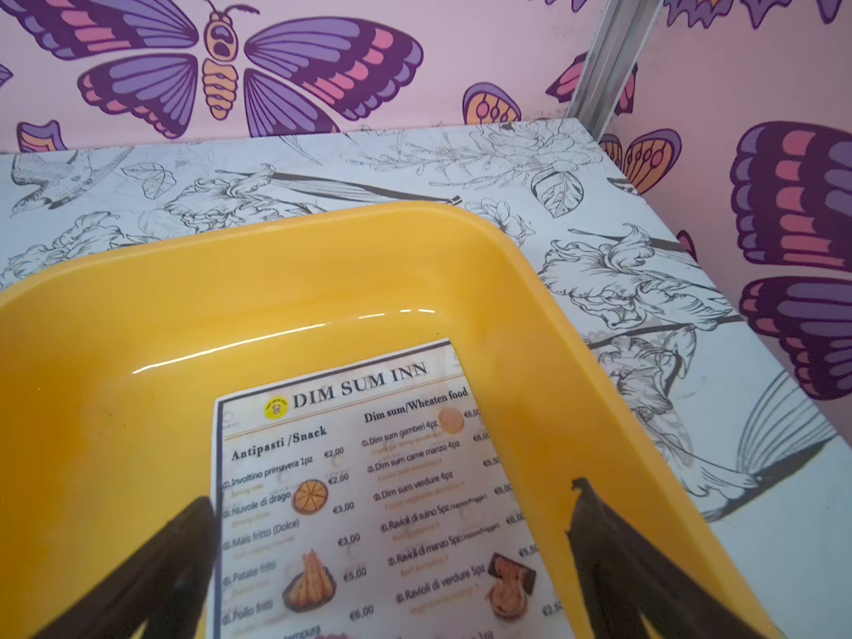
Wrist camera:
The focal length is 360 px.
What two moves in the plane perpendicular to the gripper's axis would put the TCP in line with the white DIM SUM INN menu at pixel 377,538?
It's 0.007 metres to the left and 0.070 metres down.
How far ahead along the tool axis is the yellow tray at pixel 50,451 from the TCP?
The yellow tray at pixel 50,451: 0.054 metres.
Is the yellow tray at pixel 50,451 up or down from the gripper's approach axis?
In gripper coordinates, the vertical direction toward the yellow tray at pixel 50,451 is down.
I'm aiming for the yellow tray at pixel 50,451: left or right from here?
left
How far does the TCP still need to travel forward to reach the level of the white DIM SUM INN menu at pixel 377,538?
0.040 metres more.
